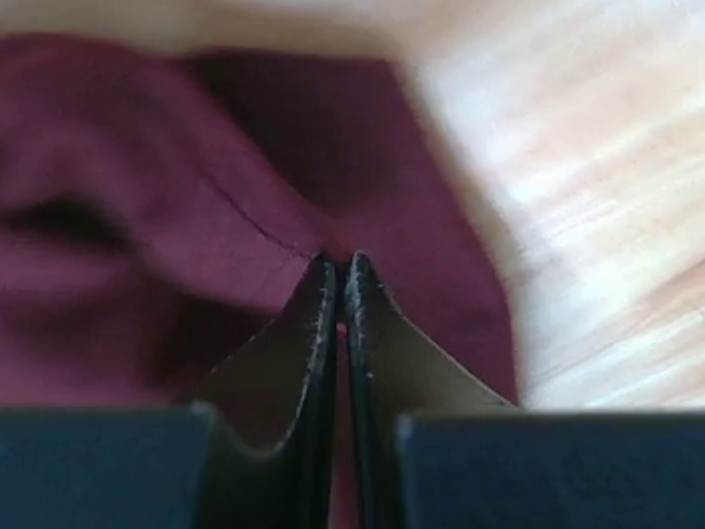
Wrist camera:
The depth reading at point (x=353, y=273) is 14cm.
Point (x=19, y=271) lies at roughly 19cm from the camera.
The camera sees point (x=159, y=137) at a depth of 18cm.
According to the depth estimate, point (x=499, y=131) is 18cm from the camera.
